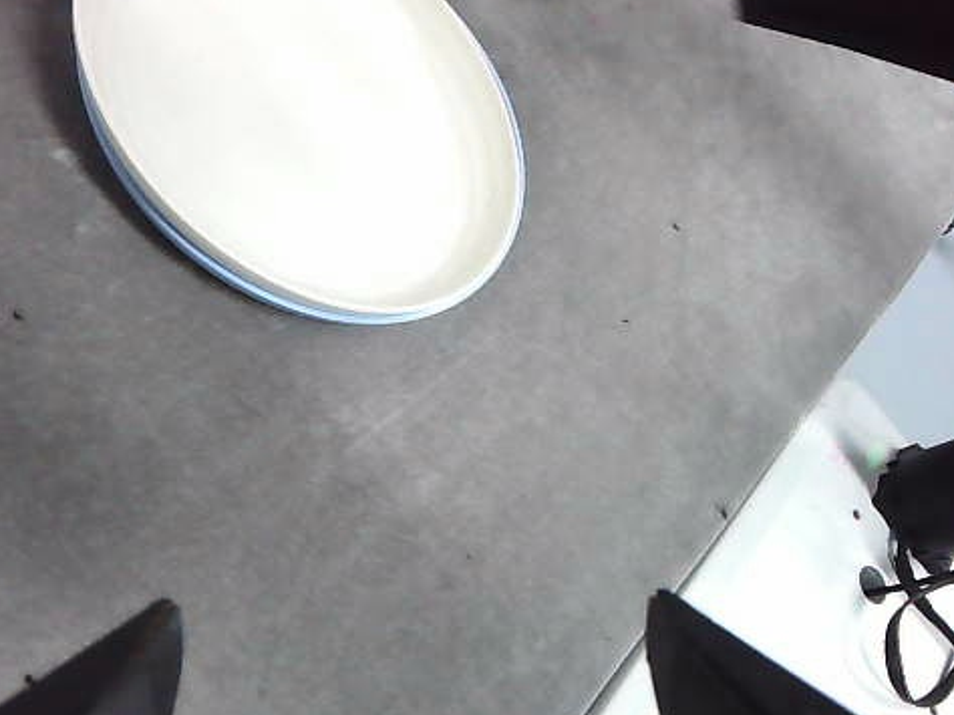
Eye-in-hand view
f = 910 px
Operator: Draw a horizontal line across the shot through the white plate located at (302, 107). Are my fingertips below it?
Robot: yes
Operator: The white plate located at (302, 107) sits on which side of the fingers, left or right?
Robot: left
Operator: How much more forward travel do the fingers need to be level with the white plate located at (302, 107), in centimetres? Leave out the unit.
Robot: 31.9
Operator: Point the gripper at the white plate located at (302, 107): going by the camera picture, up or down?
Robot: up
